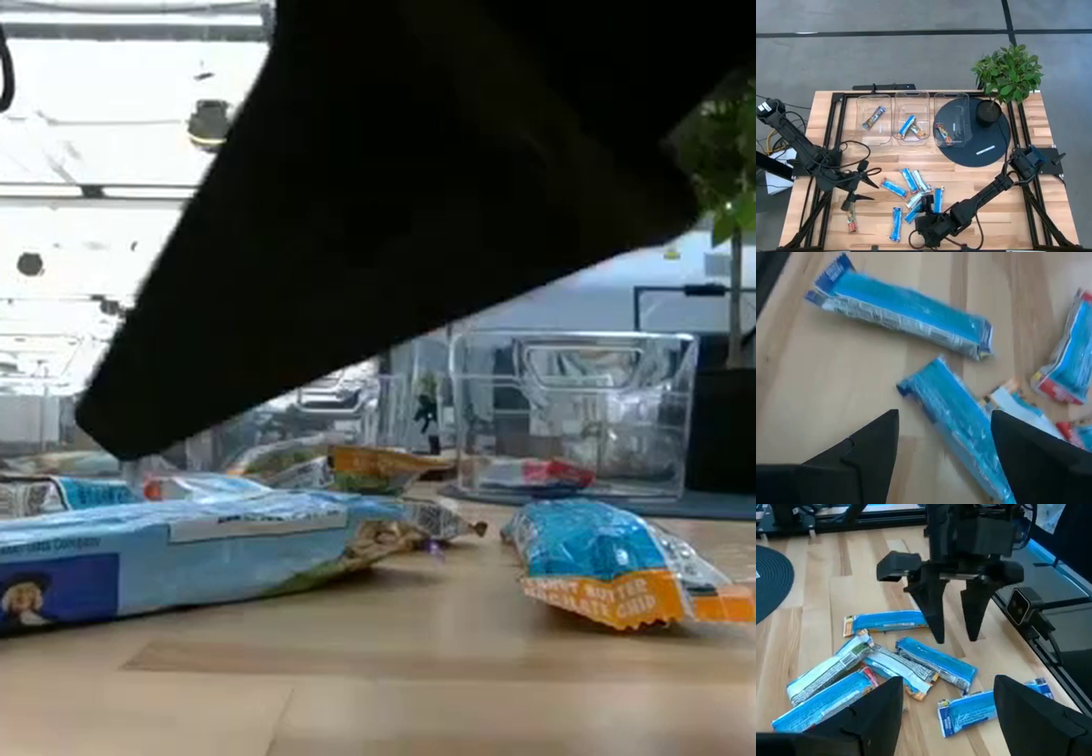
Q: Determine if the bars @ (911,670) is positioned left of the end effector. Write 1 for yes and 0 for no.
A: 1
